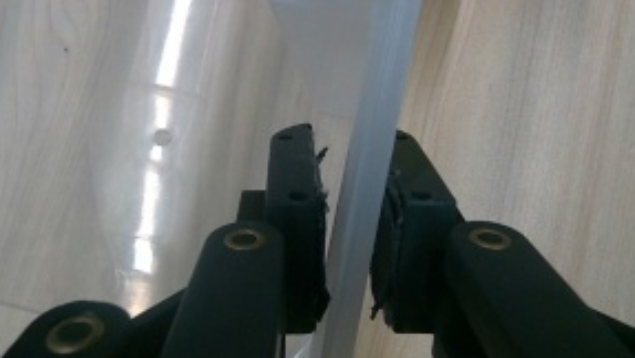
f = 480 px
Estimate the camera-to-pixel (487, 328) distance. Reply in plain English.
6.3 centimetres or so.
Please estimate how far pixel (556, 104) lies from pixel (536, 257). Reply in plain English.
Somewhere around 10.9 centimetres.
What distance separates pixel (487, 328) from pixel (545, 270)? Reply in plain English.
Somewhere around 1.3 centimetres.
